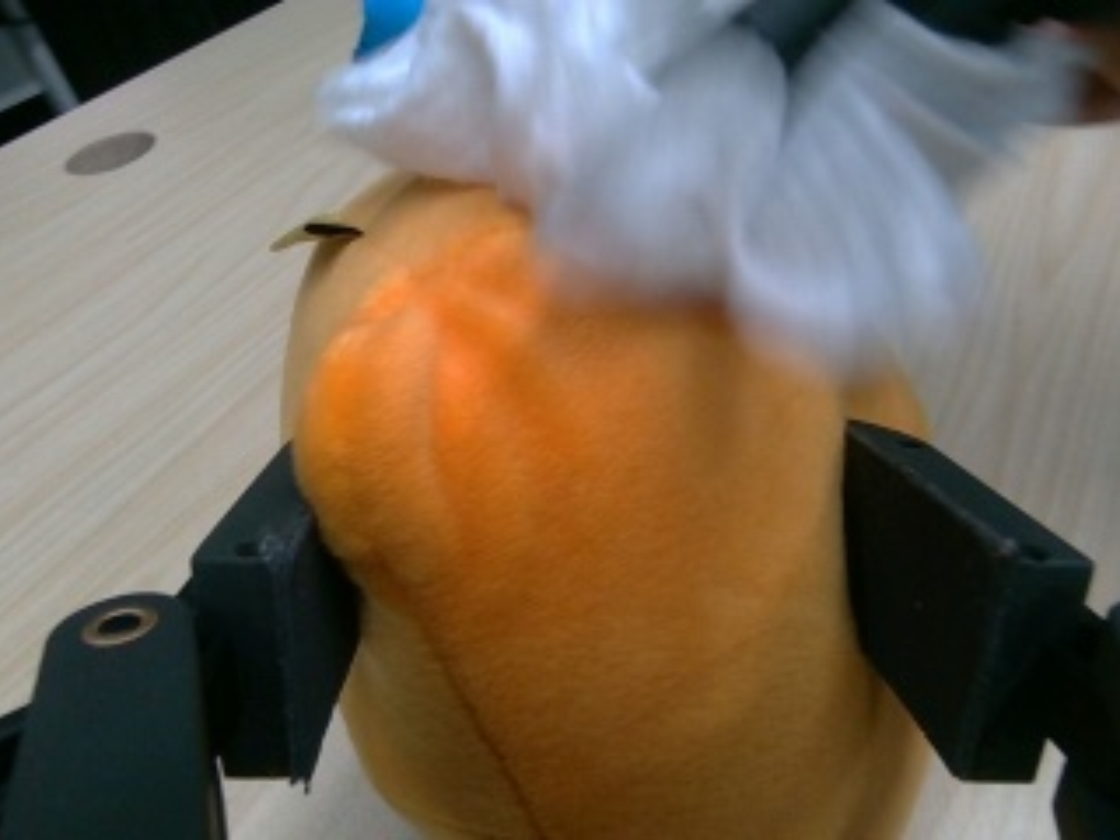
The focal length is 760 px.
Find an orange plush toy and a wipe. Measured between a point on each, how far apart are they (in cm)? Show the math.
Orange plush toy: at (572, 463), depth ≈ 7.1 cm
Wipe: at (736, 183), depth ≈ 7.6 cm
Difference in the image plane ≈ 3.2 cm
Depth difference = 7.6 − 7.1 = 0.5 cm
Distance = √(difference in the image plane² + depth difference²) = √(3.2² + 0.5²) = 3.2 cm
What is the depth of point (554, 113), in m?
0.078
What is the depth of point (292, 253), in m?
0.321
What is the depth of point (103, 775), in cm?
4.9
